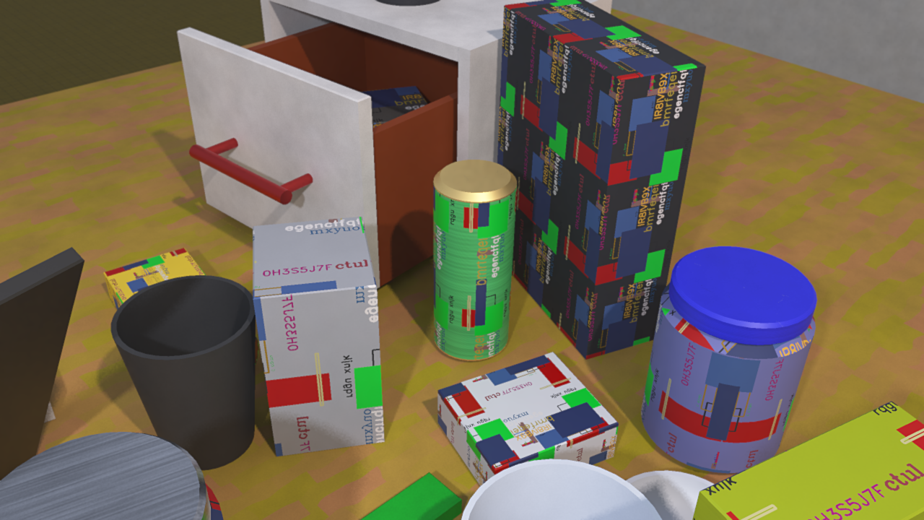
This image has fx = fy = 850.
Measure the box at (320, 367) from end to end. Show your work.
Real size ≈ 13.9 cm
Endpoints: (308, 221), (328, 448)
Size in pixels = sqrt((328 - 308)^2 + (448 - 221)^2) = 228 px
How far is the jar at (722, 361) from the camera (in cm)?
50.2
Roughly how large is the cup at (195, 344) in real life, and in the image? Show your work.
Real size ≈ 11.3 cm
Endpoints: (166, 280), (244, 452)
Size in pixels = sqrt((244 - 166)^2 + (452 - 280)^2) = 189 px
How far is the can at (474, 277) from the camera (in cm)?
58.8
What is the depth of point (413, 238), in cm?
65.7
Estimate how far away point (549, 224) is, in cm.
60.1
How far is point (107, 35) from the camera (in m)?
3.86
